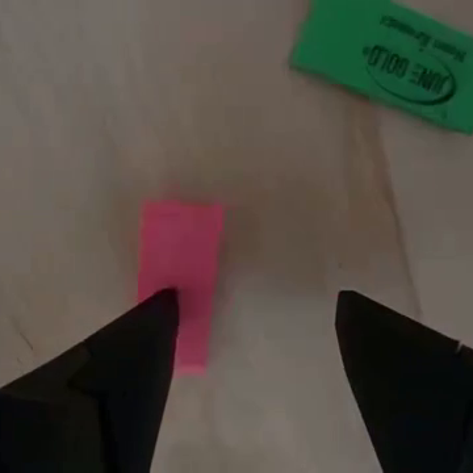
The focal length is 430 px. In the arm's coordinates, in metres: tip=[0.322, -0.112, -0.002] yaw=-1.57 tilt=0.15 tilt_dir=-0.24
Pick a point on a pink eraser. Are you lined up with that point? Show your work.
Pink eraser: pixel (179, 225)
Spot straight below the gripper: (260, 302)
Error right in the picture ≈ -0.022 m
Error up in the picture ≈ 0.023 m
Picture right, in the arm's axes = (cos(yaw), sin(yaw)) = (cos(-1.57), sin(-1.57)) = (0.001, -1.000)
Picture up, in the arm's axes = (-sin(yaw), cos(yaw)) = (1.000, 0.001)
Move = error right × picture right + error up × picture up = -0.022 × (0.001, -1.000) + 0.023 × (1.000, 0.001) = (0.023, 0.022) m
New position = tip + move = (0.322, -0.112) + (0.023, 0.022) = (0.345, -0.090) m
Length of the move = √(0.023² + 0.022²) = 0.032 m
Lined up (within 0.02 m)? 0.032 ≥ 0.02, so no
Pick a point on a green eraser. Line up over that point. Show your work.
Green eraser: pixel (381, 50)
Spot straight below the gripper: (260, 302)
Error right in the picture ≈ 0.026 m
Error up in the picture ≈ 0.064 m
Picture right, in the arm's axes = (cos(yaw), sin(yaw)) = (cos(-1.57), sin(-1.57)) = (0.001, -1.000)
Picture up, in the arm's axes = (-sin(yaw), cos(yaw)) = (1.000, 0.001)
Move = error right × picture right + error up × picture up = 0.026 × (0.001, -1.000) + 0.064 × (1.000, 0.001) = (0.064, -0.026) m
New position = tip + move = (0.322, -0.112) + (0.064, -0.026) = (0.386, -0.138) m
Length of the move = √(0.064² + (-0.026)²) = 0.069 m
Lined up to begin with (within 0.02 m)? 0.069 ≥ 0.02, so no
